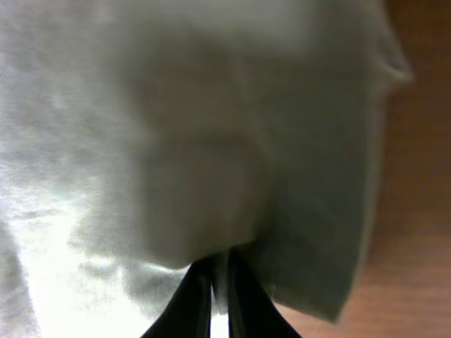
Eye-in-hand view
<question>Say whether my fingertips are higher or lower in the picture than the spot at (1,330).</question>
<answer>higher</answer>
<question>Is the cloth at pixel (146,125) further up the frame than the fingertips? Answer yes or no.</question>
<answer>yes</answer>
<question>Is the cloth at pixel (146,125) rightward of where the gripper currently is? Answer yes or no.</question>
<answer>no</answer>
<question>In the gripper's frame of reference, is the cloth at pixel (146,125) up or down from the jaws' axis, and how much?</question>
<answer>up by 4.8 cm</answer>
